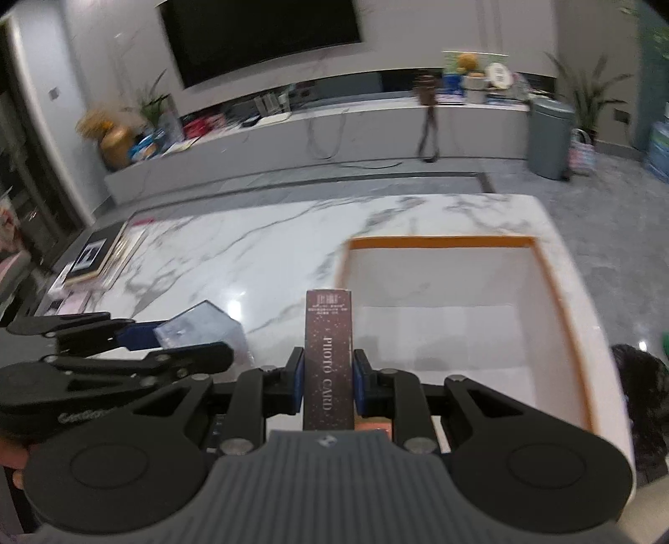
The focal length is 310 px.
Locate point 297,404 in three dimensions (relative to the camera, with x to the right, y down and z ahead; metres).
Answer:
(-0.011, 0.040, 0.100)

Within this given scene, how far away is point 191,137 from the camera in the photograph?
75.35 inches

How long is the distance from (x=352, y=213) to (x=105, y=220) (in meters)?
2.520

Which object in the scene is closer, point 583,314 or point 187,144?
point 583,314

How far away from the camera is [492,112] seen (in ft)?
4.307

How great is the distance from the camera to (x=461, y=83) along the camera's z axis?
1394 millimetres

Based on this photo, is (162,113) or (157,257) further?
(162,113)

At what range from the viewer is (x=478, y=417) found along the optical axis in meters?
0.063

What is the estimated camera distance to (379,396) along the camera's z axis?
0.096m

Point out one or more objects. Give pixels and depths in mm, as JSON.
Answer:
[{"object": "brown box", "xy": [328, 364], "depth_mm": 136}]

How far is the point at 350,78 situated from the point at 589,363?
186.9cm

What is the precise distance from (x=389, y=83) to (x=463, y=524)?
1.988 m

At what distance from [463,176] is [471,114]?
0.371m

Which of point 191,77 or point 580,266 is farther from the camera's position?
point 191,77

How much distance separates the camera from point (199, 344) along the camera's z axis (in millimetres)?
161

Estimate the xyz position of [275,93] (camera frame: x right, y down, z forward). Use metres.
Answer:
(-0.336, -1.172, 1.670)

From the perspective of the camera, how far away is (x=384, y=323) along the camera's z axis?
0.390 meters

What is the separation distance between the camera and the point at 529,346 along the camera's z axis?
30.5cm
